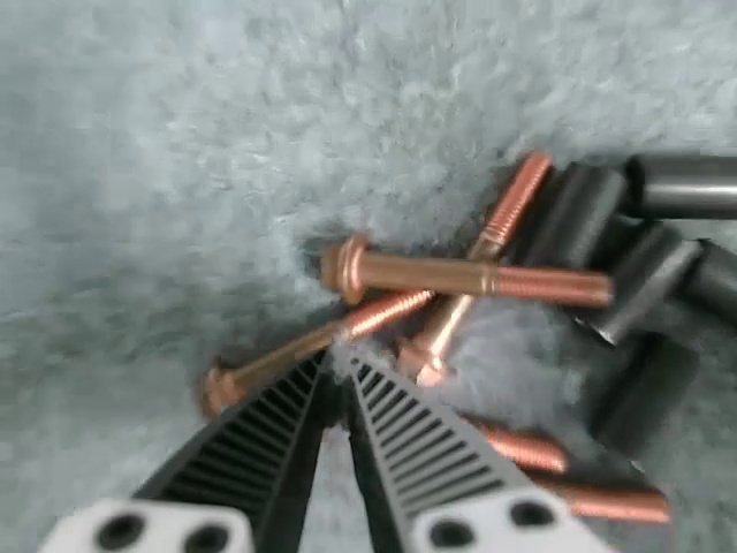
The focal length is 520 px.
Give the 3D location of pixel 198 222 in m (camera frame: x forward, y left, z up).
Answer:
(0.169, 0.055, 0.018)

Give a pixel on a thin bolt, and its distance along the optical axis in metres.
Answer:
(380,315), 0.152 metres

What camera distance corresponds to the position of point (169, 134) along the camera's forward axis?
0.173 m

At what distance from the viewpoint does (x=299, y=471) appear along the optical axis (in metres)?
0.100

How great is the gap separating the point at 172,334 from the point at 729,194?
0.169 metres

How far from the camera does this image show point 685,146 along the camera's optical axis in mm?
157

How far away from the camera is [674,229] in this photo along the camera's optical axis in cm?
14.5

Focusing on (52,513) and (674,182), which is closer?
(674,182)

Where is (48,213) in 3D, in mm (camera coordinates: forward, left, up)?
(175, 107, 22)

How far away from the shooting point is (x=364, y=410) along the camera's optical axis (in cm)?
10.4

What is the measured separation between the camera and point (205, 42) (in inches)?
6.90

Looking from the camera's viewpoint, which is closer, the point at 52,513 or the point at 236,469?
the point at 236,469

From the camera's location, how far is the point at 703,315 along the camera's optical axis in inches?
6.03

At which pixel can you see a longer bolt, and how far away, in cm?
(472, 278), 14.3 cm

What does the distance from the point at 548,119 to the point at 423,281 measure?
0.066 meters

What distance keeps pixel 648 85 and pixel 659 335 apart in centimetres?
7.7

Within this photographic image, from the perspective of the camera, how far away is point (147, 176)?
0.172 meters

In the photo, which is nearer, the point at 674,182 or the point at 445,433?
the point at 445,433

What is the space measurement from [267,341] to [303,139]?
0.216ft
